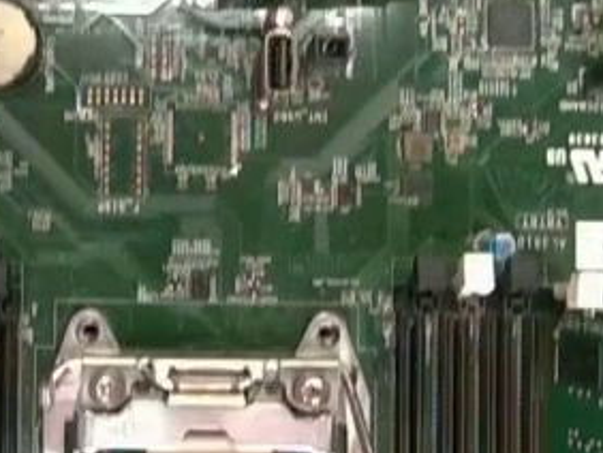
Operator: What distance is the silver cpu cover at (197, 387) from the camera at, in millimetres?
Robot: About 191 mm.
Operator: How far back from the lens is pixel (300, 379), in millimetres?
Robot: About 195 mm.
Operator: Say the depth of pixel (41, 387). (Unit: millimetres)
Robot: About 188 mm.
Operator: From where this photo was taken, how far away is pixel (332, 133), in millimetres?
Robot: About 205 mm.
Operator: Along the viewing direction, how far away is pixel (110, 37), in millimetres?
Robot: About 196 mm.
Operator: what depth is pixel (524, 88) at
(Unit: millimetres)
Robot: About 214 mm.
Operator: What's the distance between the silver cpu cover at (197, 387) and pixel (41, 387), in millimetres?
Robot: About 36 mm.
